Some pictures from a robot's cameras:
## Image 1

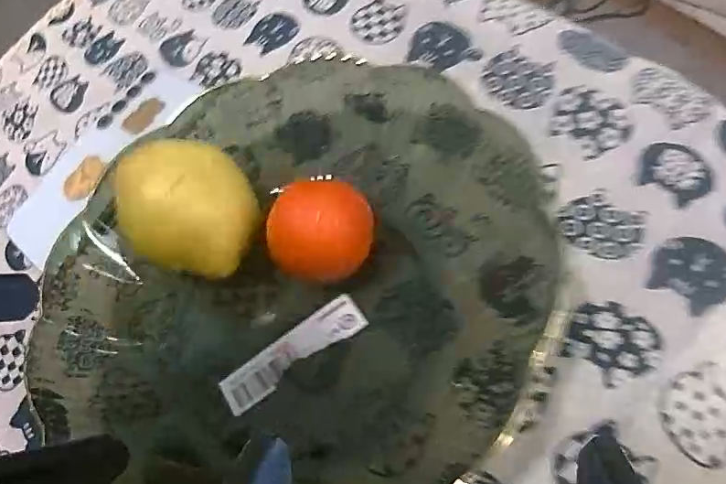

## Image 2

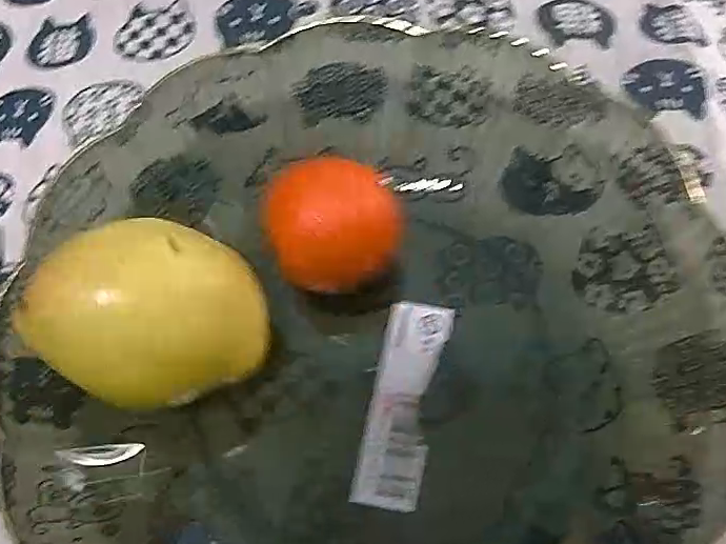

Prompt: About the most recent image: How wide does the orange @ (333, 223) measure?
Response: The orange @ (333, 223): about 4.4 centimeters.

